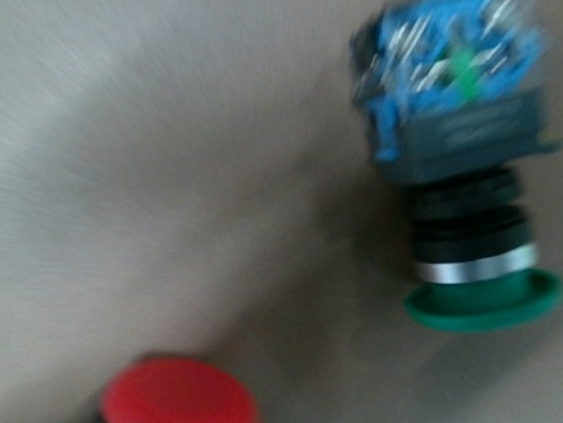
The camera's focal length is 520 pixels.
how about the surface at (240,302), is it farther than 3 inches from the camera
Yes
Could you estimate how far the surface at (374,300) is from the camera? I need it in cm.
Roughly 15.2 centimeters from the viewpoint.
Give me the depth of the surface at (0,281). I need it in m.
The camera is 0.133 meters from the surface at (0,281).
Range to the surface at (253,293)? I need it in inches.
5.7 inches, roughly.
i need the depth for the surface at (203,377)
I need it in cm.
Roughly 13.9 centimeters.
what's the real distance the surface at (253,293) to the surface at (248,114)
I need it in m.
About 0.050 meters apart.
